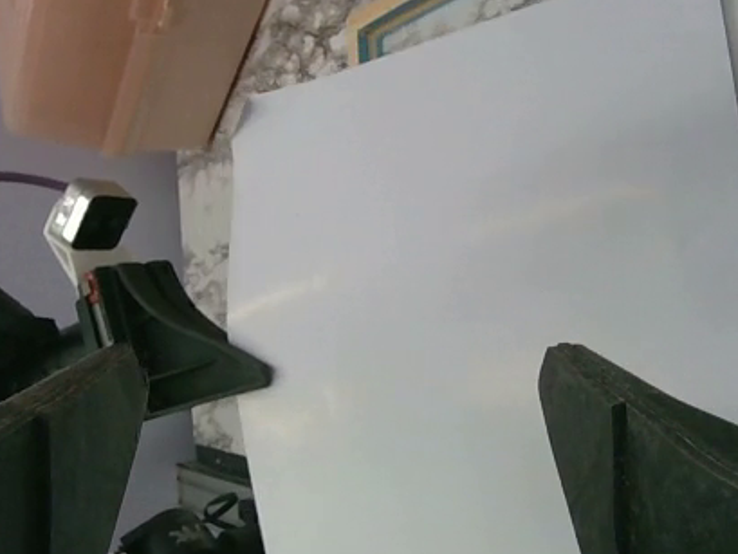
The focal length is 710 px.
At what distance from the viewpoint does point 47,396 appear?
0.364ft

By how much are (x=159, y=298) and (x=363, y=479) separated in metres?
0.171

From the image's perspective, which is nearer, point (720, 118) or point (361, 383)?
point (720, 118)

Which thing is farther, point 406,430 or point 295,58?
point 295,58

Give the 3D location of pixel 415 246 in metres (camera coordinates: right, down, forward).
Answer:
(0.027, -0.018, 0.413)

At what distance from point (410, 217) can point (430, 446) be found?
0.131 m

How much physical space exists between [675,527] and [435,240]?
0.327 meters

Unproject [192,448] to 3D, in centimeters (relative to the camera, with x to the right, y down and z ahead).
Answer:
(-23.3, 22.6, 93.8)

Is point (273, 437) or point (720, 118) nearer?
point (720, 118)

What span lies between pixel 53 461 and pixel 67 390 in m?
0.012

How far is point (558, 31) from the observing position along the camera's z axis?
1.308 feet

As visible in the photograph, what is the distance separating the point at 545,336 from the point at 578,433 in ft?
0.862

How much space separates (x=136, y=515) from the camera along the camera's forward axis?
2.910 feet

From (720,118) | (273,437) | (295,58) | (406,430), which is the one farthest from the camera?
(295,58)

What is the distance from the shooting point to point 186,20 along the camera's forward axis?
0.650 m

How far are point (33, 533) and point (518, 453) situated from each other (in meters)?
0.309

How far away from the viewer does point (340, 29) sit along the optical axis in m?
0.589

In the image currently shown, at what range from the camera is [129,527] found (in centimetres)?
88.1

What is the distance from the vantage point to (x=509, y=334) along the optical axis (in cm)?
38.8

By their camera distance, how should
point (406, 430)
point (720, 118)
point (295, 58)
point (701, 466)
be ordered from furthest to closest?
point (295, 58) → point (406, 430) → point (720, 118) → point (701, 466)

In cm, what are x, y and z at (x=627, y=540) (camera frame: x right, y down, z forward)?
(3.8, 3.8, 10.3)

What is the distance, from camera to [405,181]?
1.379ft

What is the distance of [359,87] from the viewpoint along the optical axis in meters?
0.439
